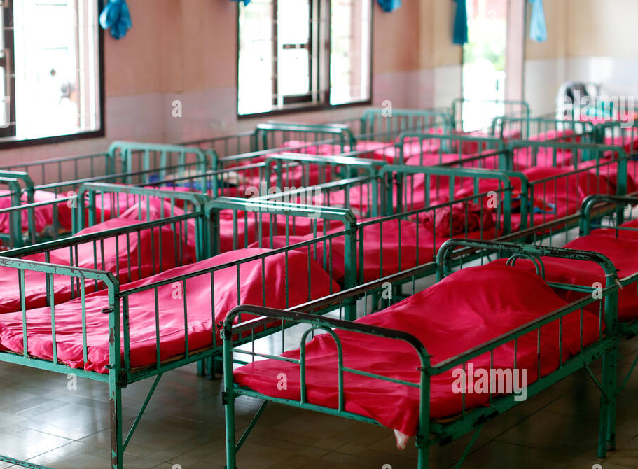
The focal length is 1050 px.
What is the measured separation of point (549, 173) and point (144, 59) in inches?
128

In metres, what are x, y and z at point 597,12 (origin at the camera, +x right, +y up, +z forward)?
(3.51, 2.79, 13.34)

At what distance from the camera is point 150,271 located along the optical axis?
5081 mm

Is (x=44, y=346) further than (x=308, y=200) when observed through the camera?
No

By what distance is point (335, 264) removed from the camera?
503cm

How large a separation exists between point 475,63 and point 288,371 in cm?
1026

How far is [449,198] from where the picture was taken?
20.6ft

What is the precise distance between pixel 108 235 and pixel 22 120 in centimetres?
315

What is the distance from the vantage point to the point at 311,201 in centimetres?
646

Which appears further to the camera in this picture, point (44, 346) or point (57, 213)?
point (57, 213)

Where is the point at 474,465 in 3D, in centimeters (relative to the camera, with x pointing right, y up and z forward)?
(61, -91, 416)

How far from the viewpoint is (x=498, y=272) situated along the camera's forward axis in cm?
428

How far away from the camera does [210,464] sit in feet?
13.6

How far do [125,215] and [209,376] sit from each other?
1190 millimetres

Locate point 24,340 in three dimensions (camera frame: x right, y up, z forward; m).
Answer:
(-1.10, -0.40, 3.89)

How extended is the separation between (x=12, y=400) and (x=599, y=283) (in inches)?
106

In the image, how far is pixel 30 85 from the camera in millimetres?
7451

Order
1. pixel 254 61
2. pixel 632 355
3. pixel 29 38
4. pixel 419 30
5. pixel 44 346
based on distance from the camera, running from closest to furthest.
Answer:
pixel 44 346 < pixel 632 355 < pixel 29 38 < pixel 254 61 < pixel 419 30

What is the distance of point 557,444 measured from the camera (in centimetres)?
439

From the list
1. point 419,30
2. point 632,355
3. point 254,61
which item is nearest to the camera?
point 632,355

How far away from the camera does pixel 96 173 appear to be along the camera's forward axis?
7849 millimetres

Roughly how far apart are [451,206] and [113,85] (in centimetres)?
331

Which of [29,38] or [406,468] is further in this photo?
[29,38]
